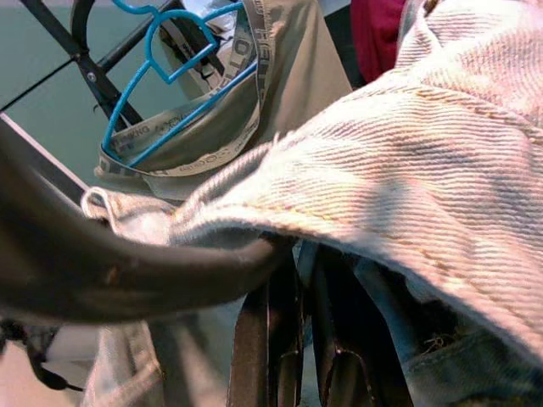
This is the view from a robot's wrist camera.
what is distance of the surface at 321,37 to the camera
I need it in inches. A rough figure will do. 18
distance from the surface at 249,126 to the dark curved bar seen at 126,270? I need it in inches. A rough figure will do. 15
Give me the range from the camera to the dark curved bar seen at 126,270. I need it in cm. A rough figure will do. 6
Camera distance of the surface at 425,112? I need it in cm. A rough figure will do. 7
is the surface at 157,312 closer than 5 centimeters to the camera No.
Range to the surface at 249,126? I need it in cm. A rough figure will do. 44
